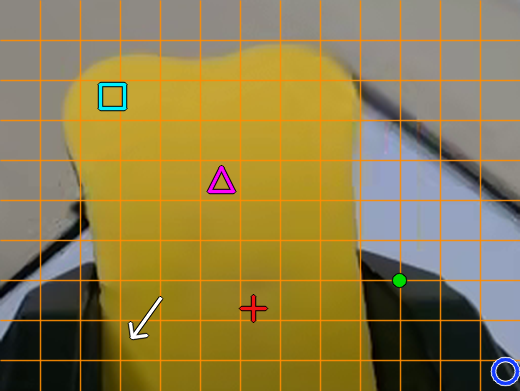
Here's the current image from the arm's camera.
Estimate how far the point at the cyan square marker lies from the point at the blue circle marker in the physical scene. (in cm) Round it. 5 cm
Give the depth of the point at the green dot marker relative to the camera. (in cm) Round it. 9 cm
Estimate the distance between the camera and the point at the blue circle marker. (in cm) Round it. 8 cm
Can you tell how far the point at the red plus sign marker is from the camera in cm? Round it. 9 cm
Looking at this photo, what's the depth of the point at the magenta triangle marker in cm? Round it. 9 cm
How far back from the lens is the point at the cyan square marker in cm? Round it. 10 cm
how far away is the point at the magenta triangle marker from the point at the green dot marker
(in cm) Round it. 2 cm
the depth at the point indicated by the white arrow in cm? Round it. 9 cm
